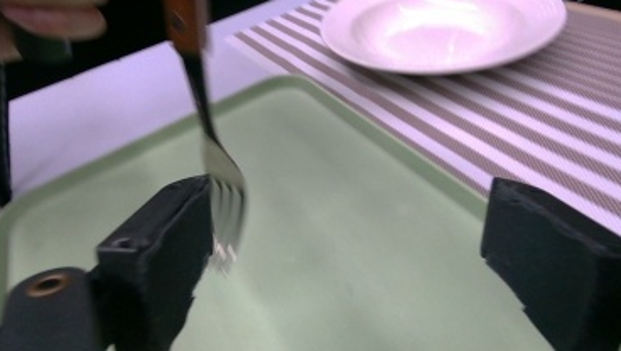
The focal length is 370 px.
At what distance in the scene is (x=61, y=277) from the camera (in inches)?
2.47

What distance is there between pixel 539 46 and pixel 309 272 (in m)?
0.233

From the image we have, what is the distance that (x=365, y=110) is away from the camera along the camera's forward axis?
1.000ft

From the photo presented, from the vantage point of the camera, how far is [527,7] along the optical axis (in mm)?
323

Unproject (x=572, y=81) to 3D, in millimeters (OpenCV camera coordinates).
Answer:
(209, -75, 287)

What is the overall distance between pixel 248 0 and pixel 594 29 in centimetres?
44.1

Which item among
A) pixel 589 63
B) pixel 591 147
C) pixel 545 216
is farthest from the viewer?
pixel 589 63

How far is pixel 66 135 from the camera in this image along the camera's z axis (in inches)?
14.23

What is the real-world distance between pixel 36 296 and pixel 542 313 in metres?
0.094

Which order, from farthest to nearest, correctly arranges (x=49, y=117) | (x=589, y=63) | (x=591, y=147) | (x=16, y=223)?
(x=49, y=117)
(x=589, y=63)
(x=16, y=223)
(x=591, y=147)

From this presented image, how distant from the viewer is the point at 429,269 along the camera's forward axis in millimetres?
196

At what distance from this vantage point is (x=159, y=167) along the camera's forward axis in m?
0.294

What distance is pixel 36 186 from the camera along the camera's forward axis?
0.313 metres

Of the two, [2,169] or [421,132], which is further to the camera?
[2,169]

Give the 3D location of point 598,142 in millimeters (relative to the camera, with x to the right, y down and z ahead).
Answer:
(190, -22, 240)

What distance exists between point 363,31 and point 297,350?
0.303 meters

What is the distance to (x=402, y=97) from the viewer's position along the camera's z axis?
30.9 centimetres

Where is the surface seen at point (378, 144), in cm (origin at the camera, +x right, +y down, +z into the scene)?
(5.0, -2.3, 26.5)

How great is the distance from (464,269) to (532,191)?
0.398 feet

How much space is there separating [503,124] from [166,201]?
25.7cm

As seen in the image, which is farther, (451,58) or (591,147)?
(451,58)

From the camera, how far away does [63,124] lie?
1.239 ft

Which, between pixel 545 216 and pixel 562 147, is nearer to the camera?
pixel 545 216
